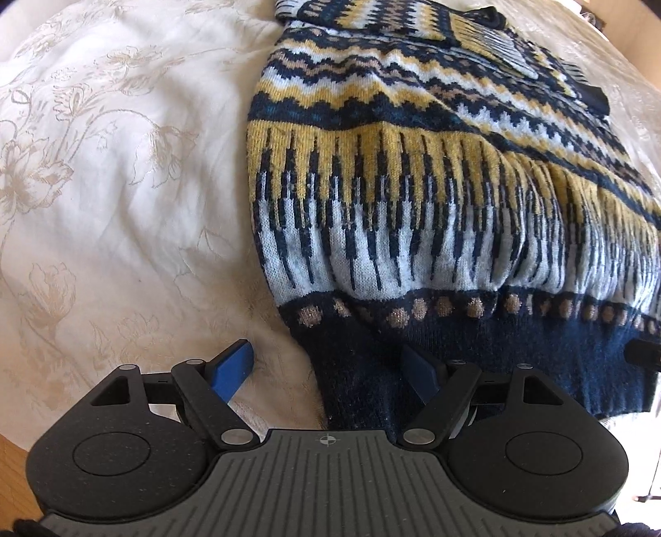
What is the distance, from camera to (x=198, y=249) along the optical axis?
0.140 meters

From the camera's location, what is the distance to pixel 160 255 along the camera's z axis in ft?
0.454

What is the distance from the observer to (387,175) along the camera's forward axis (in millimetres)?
137

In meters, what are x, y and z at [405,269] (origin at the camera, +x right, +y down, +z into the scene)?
(0.037, -0.003, 0.142)

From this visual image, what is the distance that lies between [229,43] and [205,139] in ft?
0.460

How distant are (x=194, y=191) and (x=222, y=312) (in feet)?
0.201

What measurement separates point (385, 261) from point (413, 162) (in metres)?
0.051

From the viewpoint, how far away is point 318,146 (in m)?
0.140

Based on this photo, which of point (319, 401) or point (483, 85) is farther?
point (483, 85)

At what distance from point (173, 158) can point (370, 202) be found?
0.106 meters

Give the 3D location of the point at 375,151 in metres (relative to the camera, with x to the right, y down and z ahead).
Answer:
(0.023, -0.061, 0.139)

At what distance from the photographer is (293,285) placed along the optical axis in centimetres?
13.7

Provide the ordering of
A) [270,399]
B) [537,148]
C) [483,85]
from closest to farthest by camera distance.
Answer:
[270,399], [537,148], [483,85]

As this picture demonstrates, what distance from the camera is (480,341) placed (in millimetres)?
144

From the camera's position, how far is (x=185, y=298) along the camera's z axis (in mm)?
138

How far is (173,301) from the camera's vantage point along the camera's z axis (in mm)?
137

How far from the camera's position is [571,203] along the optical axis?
148 mm

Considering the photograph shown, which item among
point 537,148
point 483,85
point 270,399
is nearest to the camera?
point 270,399

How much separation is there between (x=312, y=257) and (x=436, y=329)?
0.228 feet

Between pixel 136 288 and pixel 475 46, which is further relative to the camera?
pixel 475 46

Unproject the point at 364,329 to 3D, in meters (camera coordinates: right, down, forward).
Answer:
(0.017, 0.024, 0.140)

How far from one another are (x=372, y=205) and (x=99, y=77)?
0.246 meters

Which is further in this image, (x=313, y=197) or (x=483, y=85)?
(x=483, y=85)
